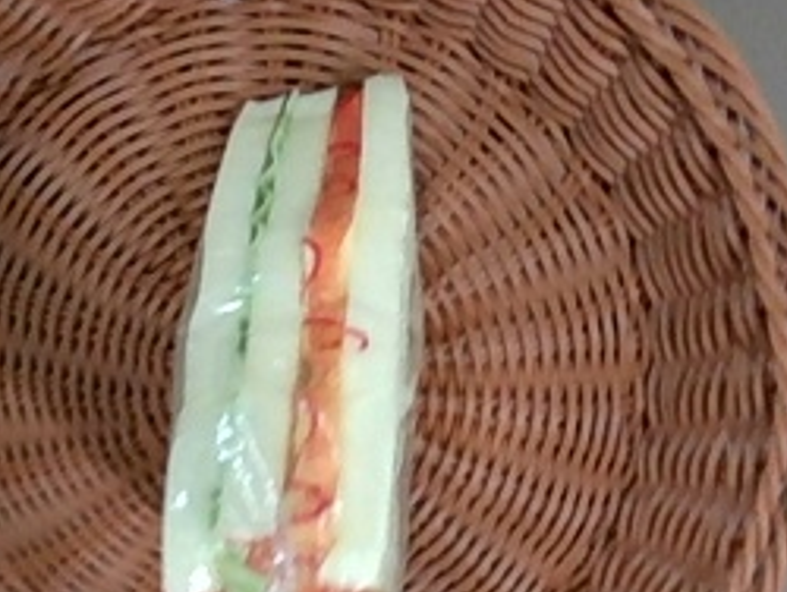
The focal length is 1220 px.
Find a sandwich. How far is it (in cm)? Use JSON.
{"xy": [291, 357], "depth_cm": 27.3}
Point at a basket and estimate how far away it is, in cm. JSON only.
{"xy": [640, 495], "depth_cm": 36.0}
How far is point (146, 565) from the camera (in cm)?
37.9
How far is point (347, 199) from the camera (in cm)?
29.6
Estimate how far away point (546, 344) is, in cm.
35.0
